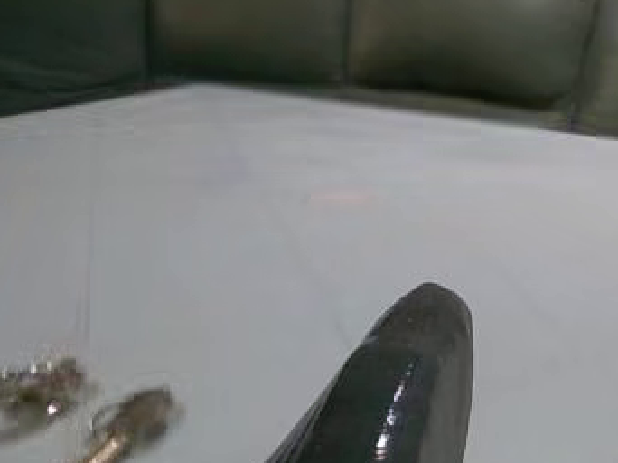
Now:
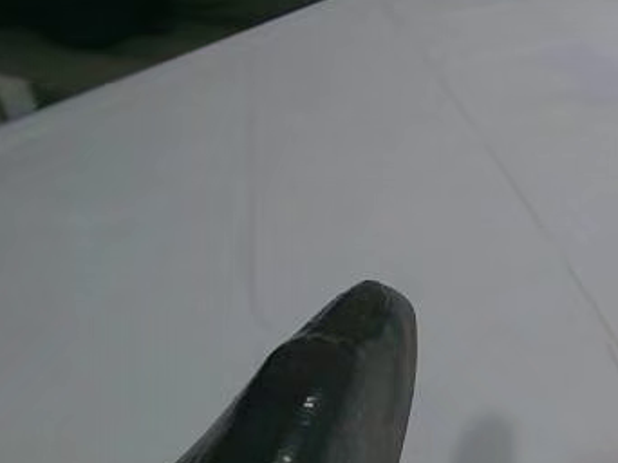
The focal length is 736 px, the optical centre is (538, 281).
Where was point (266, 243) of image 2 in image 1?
out of view
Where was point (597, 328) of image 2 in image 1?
[109, 302]
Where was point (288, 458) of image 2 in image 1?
on the gripper
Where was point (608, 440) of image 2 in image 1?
[66, 348]
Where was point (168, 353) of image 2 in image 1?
out of view
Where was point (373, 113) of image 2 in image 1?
[42, 186]
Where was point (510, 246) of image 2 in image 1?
[85, 263]
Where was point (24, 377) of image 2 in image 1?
out of view
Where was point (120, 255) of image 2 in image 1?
out of view
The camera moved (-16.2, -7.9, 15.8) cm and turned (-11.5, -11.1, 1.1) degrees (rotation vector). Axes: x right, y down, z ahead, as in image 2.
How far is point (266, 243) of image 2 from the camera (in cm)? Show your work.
Same point in image 1: out of view, so can't triangulate
Estimated depth ≈ 28.5 cm
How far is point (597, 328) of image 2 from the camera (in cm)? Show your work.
Same point in image 1: (109, 302)
Lens distortion: small
Corrected for the turn = (109, 302) rotated by (11.5, 11.1, -1.1) degrees = (278, 164)
Parallax in x = 278 − 597 = -319 px
Pixels from centre = 278 − 538 = -260 px
Depth = (focal length × move right − pixels from centre × move ahead) / parallax = (736 × (-16.2) − (-260) × 15.8) / (-319) = (-11923.2 − (-4108)) / (-319) = -7815.2 / (-319) = 24.5 cm
